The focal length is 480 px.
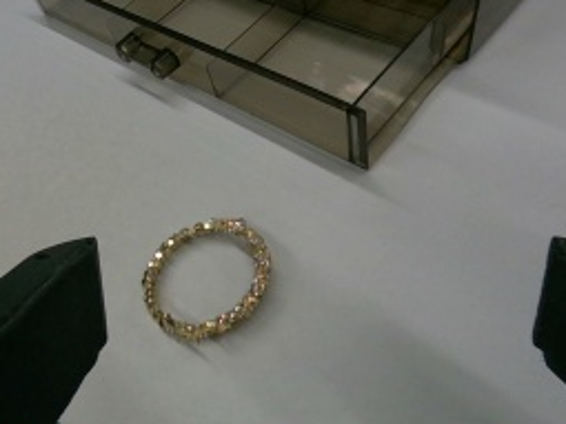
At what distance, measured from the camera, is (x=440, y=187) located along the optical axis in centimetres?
17.3

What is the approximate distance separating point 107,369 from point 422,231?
0.11 metres

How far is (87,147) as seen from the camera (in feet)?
0.70

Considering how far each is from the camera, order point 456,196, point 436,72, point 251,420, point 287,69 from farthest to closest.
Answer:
point 287,69 → point 436,72 → point 456,196 → point 251,420

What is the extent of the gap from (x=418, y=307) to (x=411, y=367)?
0.062 ft

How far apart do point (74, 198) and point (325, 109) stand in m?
0.11

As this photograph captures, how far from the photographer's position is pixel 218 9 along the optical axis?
25.8cm

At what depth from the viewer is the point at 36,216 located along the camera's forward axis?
192 millimetres

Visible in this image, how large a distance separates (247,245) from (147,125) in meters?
0.08

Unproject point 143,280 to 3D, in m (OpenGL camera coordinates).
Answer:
(-0.049, -0.024, -0.166)

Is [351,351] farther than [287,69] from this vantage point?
No

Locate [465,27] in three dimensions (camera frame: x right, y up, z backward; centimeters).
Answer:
(7.2, 7.3, -19.5)

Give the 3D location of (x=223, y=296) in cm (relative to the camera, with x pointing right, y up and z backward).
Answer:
(-2.0, -2.8, -16.0)

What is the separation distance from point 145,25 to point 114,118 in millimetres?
44

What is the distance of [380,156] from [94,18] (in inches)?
6.40

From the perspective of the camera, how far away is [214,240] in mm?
173

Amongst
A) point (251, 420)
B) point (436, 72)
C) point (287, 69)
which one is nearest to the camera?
point (251, 420)

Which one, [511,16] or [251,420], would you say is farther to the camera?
[511,16]

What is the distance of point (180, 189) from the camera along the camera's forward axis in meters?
0.19

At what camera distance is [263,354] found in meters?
0.15

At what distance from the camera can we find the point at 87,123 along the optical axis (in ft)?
0.73

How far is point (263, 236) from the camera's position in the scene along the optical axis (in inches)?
6.76

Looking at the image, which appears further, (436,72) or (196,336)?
(436,72)
